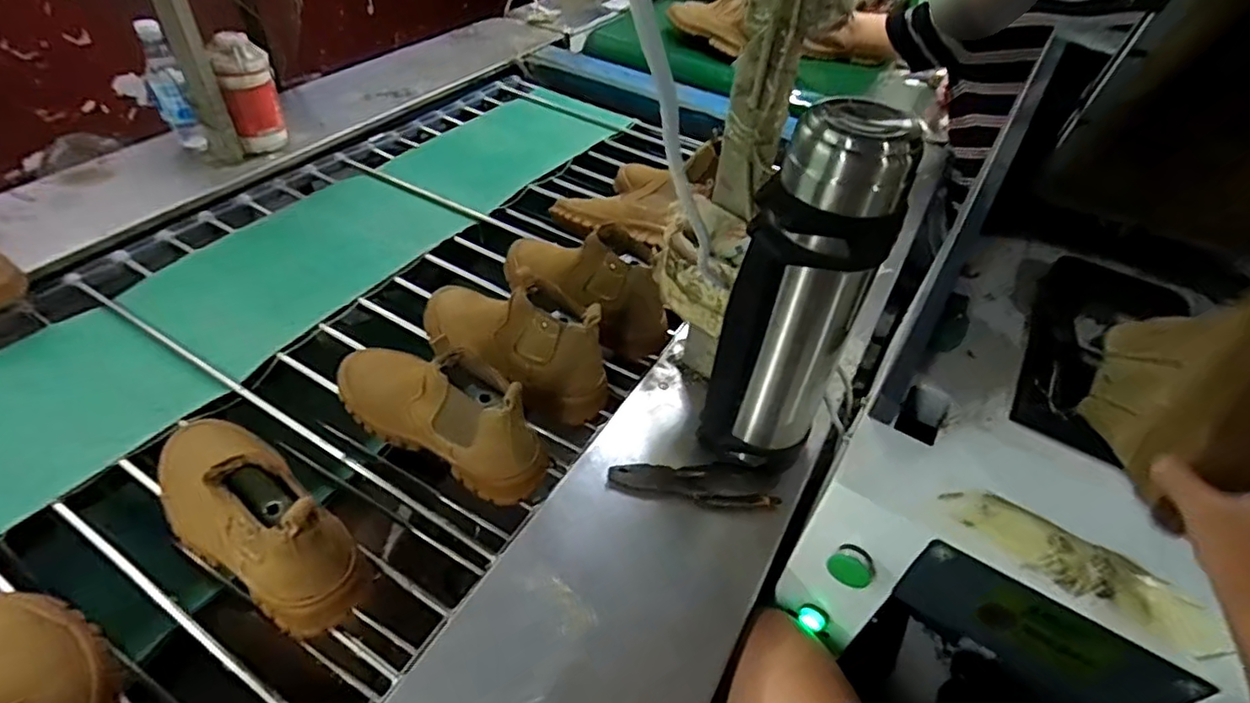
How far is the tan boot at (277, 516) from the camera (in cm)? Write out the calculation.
Edge pixels: (165, 442), (355, 606)
Physical size ~ 24.3 cm
Apparent size = sqrt((355 - 165)**2 + (606 - 442)**2) = 251 px
Focal length ~ 620 px
Distance from the camera = focal length * physical size / apparent size = 620 * 24.3 / 251 = 60.0 cm
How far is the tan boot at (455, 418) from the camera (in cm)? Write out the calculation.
Edge pixels: (346, 355), (547, 475)
Physical size ~ 26.7 cm
Apparent size = sqrt((547 - 346)**2 + (475 - 355)**2) = 234 px
Distance from the camera = focal length * physical size / apparent size = 620 * 26.7 / 234 = 70.7 cm
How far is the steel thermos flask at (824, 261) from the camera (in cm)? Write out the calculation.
Edge pixels: (880, 102), (720, 458)
Physical size ~ 37.7 cm
Apparent size = sqrt((880 - 720)**2 + (458 - 102)**2) = 390 px
Distance from the camera = focal length * physical size / apparent size = 620 * 37.7 / 390 = 59.9 cm
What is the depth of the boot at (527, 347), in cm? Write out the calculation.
Edge pixels: (424, 328), (605, 371)
Physical size ~ 24.4 cm
Apparent size = sqrt((605 - 424)**2 + (371 - 328)**2) = 186 px
Distance from the camera = focal length * physical size / apparent size = 620 * 24.4 / 186 = 81.3 cm
